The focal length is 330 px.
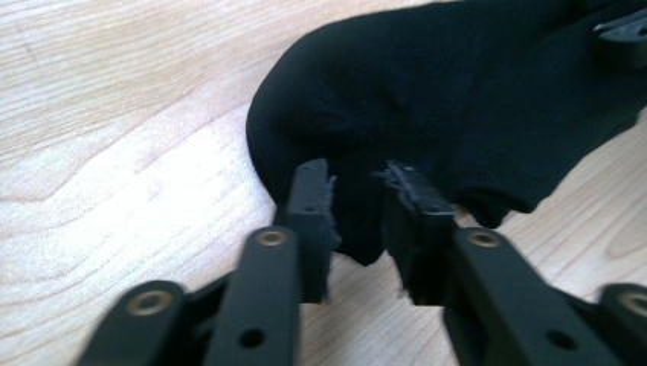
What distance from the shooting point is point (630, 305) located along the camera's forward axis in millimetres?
52

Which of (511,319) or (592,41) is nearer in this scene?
(511,319)

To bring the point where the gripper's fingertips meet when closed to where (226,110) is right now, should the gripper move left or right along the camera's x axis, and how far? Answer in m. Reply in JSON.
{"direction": "left", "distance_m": 0.045}

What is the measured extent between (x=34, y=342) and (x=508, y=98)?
6.82 inches

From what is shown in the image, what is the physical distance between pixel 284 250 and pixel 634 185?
16.1 centimetres

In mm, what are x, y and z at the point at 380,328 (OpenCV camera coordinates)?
(19, 49, 112)

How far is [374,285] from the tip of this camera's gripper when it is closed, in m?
0.029

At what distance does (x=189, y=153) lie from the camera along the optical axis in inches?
4.48

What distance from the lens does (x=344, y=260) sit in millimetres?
115

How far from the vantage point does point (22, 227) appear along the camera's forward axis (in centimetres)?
10.1

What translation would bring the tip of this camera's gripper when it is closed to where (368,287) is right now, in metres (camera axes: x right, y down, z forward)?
(0.006, 0.028, 0.000)

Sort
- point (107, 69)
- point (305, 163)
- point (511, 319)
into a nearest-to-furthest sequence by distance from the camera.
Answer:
point (511, 319)
point (305, 163)
point (107, 69)

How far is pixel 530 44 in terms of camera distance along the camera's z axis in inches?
5.09

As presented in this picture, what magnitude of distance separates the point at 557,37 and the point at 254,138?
123 mm

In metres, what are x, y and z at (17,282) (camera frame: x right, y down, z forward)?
(-0.091, 0.030, 0.097)

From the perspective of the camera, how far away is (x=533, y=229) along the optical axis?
0.423 feet

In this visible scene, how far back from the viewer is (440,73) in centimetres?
11.5

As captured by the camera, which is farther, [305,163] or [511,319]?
[305,163]

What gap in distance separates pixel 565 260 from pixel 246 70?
0.469 ft

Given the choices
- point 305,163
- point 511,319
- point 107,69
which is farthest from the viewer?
point 107,69

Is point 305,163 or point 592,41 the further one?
point 592,41

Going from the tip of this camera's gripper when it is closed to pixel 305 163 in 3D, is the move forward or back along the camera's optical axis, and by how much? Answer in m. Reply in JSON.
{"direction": "back", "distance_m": 0.019}

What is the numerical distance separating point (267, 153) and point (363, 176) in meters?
0.030

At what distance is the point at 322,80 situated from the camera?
4.00 inches

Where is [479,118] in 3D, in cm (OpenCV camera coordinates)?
(5.6, -2.3, 11.9)

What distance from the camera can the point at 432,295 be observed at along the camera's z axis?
0.075 meters
